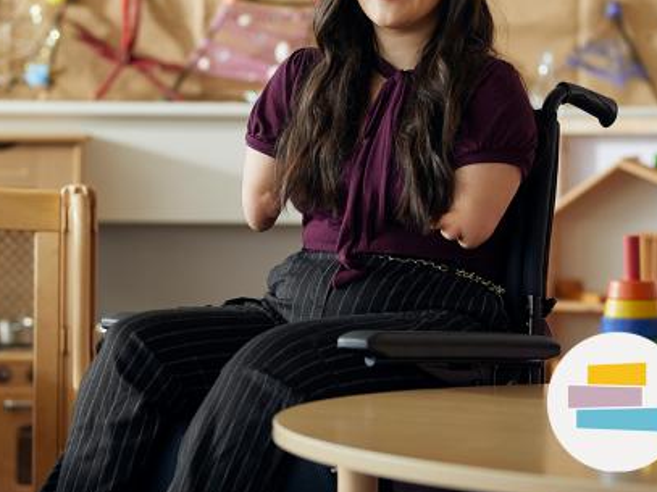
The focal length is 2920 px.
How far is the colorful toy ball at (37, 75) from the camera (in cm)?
668.8
